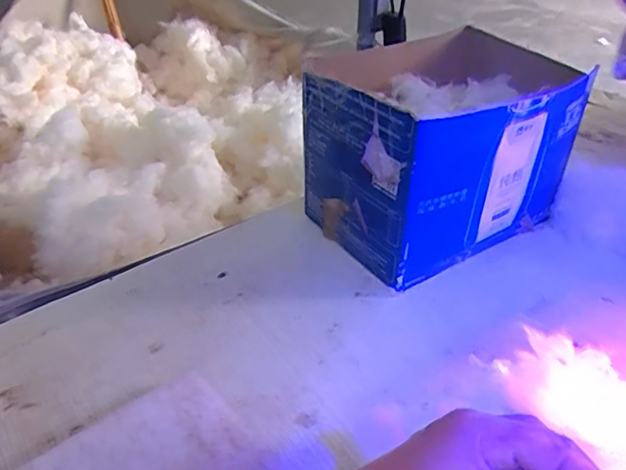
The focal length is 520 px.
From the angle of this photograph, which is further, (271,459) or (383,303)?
(383,303)

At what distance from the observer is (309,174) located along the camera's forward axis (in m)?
0.57

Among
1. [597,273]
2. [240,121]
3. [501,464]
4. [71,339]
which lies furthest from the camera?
[240,121]

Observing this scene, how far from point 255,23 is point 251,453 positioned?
124.0 centimetres

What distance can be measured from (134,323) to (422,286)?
0.918 feet

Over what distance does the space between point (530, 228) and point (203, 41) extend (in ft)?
3.08

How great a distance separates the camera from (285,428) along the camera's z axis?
0.39 metres

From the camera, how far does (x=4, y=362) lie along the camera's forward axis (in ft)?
1.45

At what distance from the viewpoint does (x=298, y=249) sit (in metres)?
0.57

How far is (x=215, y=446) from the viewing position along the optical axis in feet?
1.21

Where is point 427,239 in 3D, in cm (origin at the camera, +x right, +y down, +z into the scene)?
(10.6, 0.4, 48.2)

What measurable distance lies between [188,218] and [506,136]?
2.123 feet

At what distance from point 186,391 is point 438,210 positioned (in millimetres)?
260

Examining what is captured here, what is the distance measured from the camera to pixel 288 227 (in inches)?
23.56

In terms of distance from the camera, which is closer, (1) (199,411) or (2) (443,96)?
(1) (199,411)

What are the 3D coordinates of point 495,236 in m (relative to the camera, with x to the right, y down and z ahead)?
(0.191, 0.001, 0.549)

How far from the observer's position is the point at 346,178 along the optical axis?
1.685ft

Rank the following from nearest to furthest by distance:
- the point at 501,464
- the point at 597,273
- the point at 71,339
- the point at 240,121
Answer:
the point at 501,464, the point at 71,339, the point at 597,273, the point at 240,121

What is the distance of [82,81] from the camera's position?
1.08 metres

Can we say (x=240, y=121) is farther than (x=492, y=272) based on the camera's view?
Yes

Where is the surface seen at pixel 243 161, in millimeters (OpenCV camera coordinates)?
(-146, -153, 1094)

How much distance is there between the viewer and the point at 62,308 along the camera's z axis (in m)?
0.50

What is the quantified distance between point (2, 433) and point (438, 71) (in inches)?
21.54
